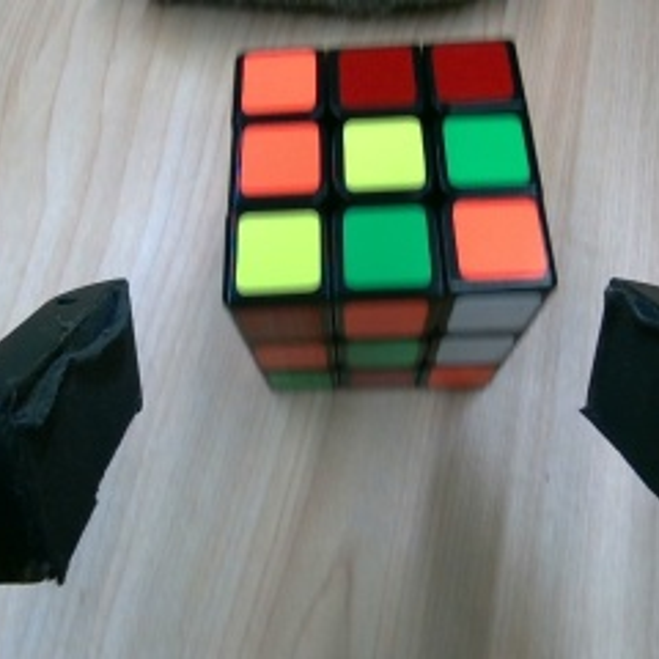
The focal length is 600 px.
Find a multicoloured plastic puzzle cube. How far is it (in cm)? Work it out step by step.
Position in the image: (391, 262)
Edge pixels: (228, 218), (541, 213)
Size in the image = sqrt((541 - 228)^2 + (218 - 213)^2) = 313 px
True size ≈ 5.3 cm
Distance = focal length * true size / size in the image = 600 * 5.3 / 313 = 10.2 cm
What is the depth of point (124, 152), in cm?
18.3
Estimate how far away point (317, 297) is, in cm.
10.0
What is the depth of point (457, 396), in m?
0.15
